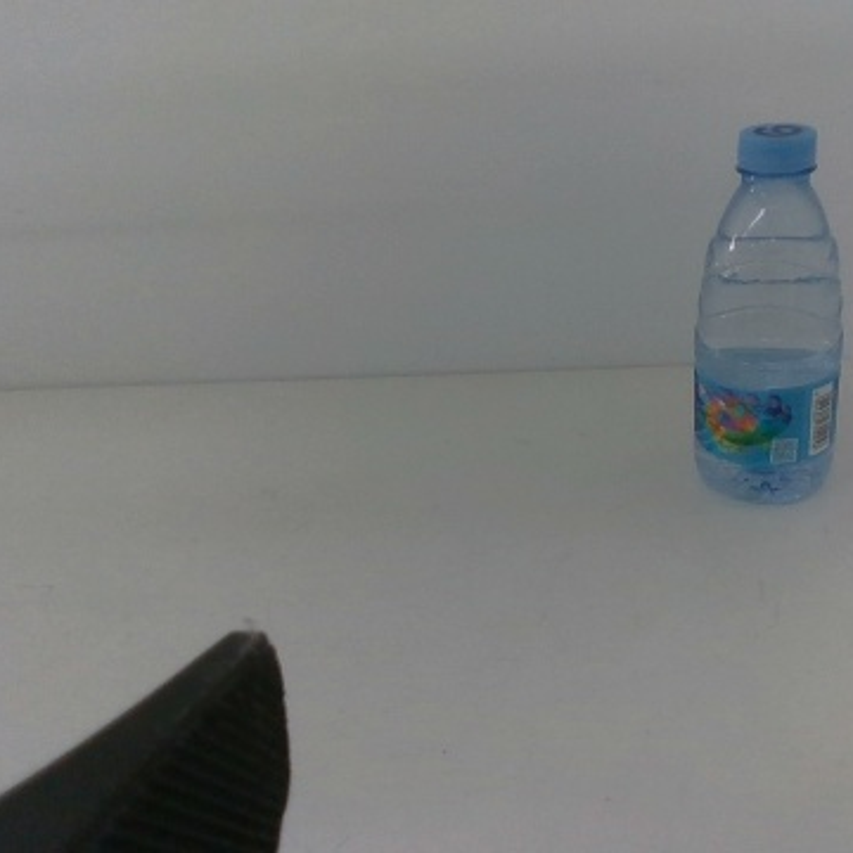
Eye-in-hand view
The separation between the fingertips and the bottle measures 36 cm.
